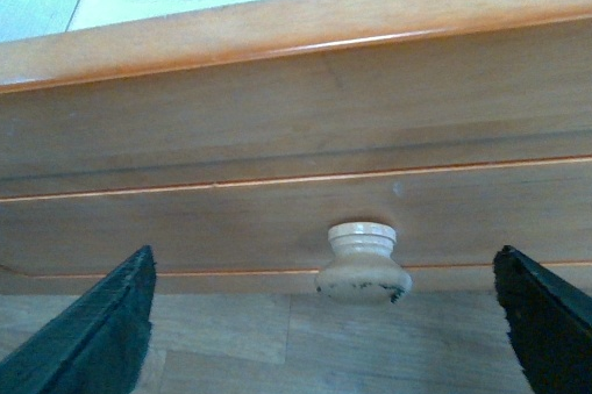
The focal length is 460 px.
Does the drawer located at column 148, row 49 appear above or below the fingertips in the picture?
above
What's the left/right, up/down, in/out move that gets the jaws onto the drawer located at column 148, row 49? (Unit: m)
0.031 metres to the left, 0.045 metres up and 0.003 metres forward
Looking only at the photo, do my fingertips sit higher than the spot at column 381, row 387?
yes
